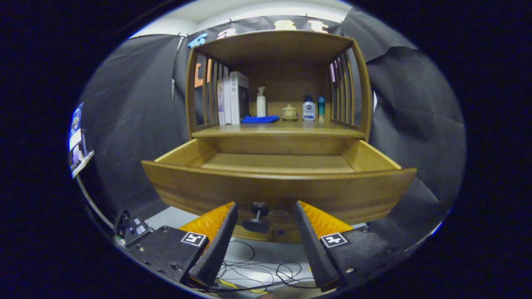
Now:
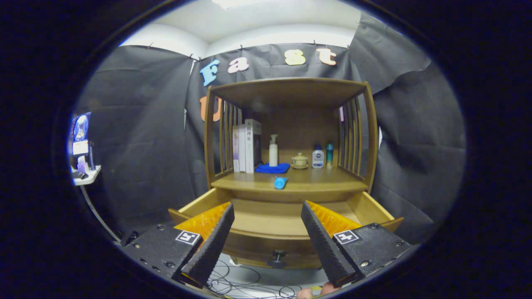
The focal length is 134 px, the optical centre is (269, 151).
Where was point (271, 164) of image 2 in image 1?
[258, 115]
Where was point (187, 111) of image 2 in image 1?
[175, 81]
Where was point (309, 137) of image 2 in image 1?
[299, 90]
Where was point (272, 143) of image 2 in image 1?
[260, 95]
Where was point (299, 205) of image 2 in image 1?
[289, 156]
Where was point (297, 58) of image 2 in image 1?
[288, 27]
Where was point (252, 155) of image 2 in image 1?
[237, 105]
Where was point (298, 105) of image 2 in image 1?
[286, 60]
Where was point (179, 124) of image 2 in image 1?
[167, 94]
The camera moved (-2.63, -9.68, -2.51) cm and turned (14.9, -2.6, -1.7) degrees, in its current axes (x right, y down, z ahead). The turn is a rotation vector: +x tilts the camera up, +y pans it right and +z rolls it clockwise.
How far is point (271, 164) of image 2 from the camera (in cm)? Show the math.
In image 1: (258, 115)
Lens distortion: too large to triangulate
Depth by eye ≈ 66.2 cm
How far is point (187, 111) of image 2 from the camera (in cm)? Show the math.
In image 1: (175, 81)
Lens distortion: too large to triangulate
Depth by eye ≈ 107.8 cm
